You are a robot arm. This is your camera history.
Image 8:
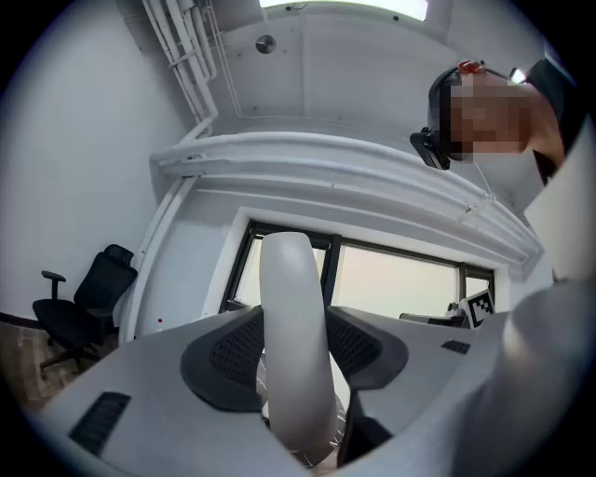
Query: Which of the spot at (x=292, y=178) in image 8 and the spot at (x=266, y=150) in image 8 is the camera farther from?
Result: the spot at (x=292, y=178) in image 8
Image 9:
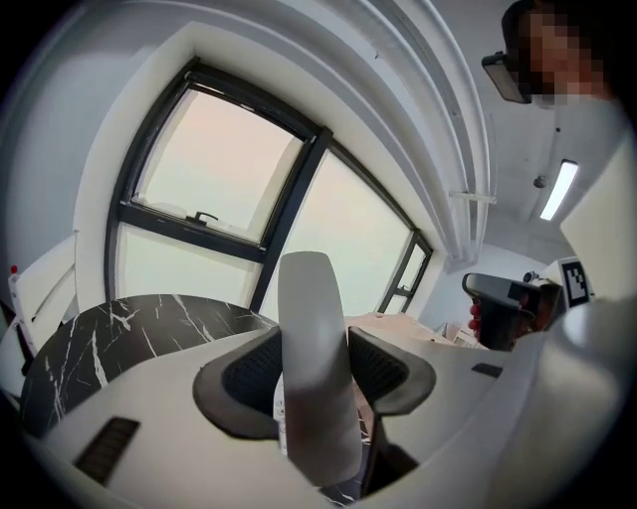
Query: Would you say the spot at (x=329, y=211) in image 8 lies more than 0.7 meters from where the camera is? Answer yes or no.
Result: yes
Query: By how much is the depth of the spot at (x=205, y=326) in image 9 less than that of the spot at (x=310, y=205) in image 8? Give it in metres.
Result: 0.811 meters
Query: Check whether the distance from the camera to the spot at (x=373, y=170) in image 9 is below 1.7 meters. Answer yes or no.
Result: yes
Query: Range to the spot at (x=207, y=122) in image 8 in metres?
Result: 1.152 meters
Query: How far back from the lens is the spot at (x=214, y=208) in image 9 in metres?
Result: 0.720 meters
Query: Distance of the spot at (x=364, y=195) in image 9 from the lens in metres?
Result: 1.210 meters
